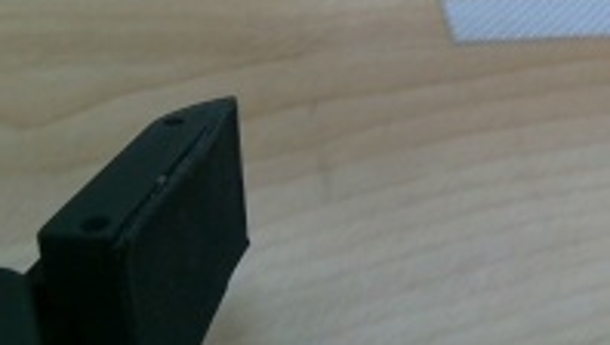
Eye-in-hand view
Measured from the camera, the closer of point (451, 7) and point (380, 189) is point (380, 189).
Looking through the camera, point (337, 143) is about 14.7 cm away.
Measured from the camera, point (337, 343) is 12.8 cm away.
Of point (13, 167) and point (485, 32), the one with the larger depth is point (485, 32).
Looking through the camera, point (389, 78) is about 15.6 cm away.
